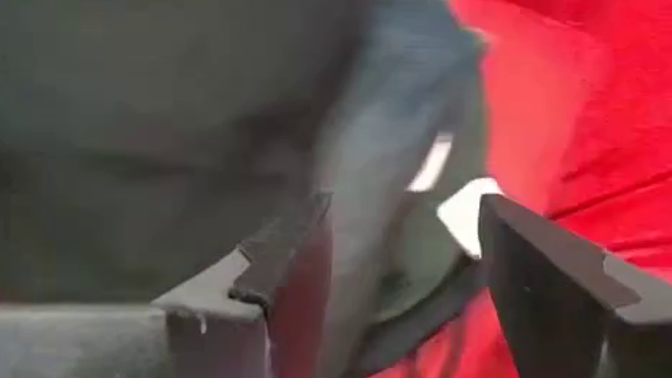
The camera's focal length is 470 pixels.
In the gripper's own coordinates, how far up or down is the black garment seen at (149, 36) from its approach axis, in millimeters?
21 up

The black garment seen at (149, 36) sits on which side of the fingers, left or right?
left

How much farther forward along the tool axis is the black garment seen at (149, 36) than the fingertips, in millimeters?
121

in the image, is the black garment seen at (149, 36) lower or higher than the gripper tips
higher

